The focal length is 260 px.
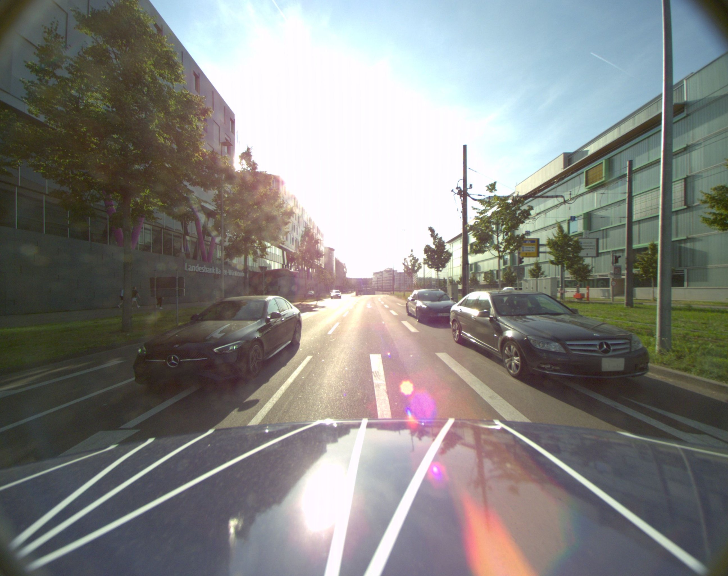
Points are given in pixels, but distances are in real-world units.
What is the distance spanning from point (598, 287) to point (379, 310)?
4367 cm

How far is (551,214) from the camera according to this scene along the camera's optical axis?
5246cm

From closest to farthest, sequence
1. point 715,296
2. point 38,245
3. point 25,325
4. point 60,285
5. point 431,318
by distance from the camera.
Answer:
point 431,318 < point 25,325 < point 38,245 < point 60,285 < point 715,296

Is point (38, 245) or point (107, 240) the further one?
point (107, 240)

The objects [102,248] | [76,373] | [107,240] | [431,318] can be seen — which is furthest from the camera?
[107,240]

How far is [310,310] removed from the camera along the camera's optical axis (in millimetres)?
20833

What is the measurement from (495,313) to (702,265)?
42356 millimetres

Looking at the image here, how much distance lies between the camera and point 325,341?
838 centimetres

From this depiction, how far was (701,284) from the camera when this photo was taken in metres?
28.9

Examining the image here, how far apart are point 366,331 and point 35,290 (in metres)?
20.6

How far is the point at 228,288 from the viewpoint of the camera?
36476mm

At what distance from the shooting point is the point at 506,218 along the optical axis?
11.2 meters

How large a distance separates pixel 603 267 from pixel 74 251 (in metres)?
62.4

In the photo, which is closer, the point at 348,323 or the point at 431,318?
the point at 431,318

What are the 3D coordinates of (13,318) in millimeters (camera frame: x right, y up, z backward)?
(-18987, -1493, -13788)

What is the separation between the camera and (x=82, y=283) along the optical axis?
1788 cm

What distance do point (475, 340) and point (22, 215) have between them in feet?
88.5

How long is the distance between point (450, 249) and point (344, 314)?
11.4 metres

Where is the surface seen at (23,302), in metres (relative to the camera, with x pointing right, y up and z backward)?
(-19.75, -0.64, -14.75)

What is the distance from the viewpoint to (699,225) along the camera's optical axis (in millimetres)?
11664

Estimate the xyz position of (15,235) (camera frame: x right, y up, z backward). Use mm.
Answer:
(-19783, 3114, -14443)

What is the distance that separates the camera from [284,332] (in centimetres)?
638

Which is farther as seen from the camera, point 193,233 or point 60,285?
point 193,233
